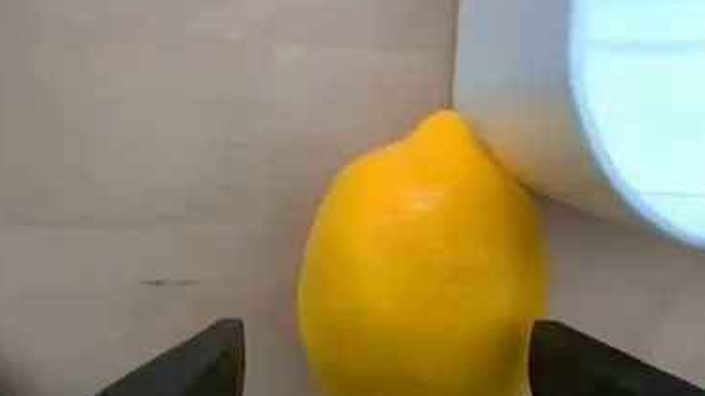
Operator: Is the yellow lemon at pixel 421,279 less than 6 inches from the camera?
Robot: Yes
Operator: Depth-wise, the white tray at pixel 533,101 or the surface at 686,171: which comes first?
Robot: The white tray at pixel 533,101
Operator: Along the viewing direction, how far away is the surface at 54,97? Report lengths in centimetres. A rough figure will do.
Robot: 15 centimetres
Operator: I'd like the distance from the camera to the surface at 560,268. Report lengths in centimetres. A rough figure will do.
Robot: 17 centimetres
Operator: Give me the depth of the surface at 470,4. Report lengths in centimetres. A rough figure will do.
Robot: 15 centimetres
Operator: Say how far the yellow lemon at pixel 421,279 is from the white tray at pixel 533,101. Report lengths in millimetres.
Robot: 38 millimetres
